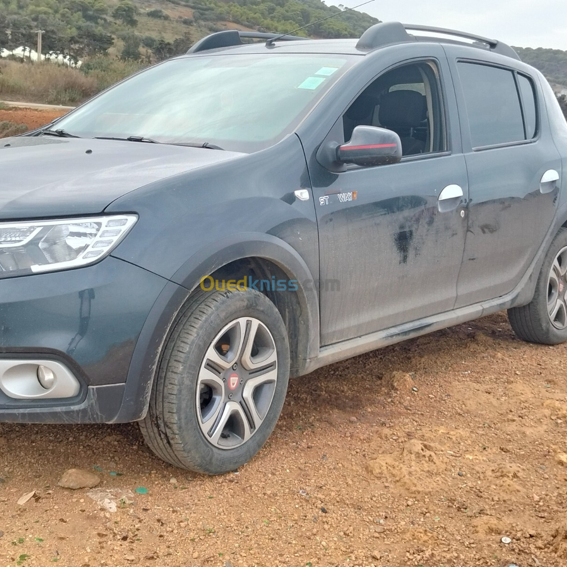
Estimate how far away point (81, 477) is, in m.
3.035
